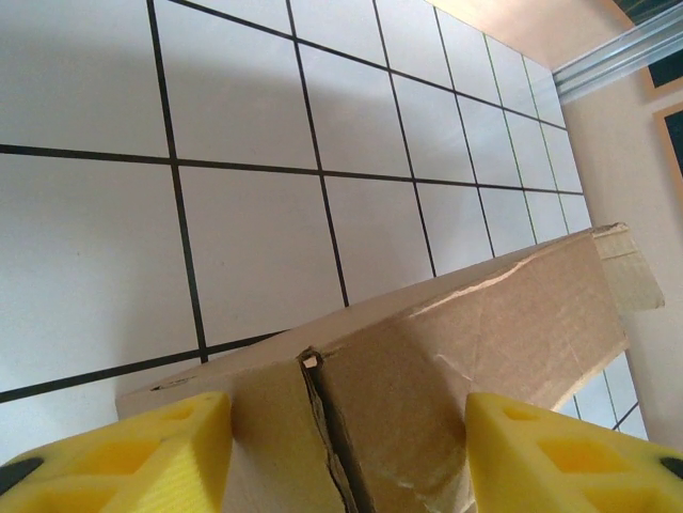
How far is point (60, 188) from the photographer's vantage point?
0.185 metres

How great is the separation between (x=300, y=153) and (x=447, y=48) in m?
0.259

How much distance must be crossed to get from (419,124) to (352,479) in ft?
1.150

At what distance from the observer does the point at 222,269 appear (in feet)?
0.744

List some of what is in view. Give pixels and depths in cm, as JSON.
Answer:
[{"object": "box", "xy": [459, 353], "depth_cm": 9.7}]

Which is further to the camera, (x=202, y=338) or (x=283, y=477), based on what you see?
(x=202, y=338)

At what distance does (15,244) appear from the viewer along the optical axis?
171mm

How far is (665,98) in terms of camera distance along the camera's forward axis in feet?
1.874

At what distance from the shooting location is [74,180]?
0.189m

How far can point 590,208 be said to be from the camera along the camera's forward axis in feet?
2.100

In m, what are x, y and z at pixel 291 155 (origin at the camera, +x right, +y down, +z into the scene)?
(-0.031, -0.067, 0.274)

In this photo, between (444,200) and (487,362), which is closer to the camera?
(487,362)

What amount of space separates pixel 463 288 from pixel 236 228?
0.527ft

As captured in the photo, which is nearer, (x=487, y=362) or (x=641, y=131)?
(x=487, y=362)

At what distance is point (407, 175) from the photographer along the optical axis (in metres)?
0.349

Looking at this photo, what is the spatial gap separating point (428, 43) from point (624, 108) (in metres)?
0.375

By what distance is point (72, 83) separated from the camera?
0.197 meters

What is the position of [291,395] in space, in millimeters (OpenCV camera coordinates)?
(-9, 25, 77)
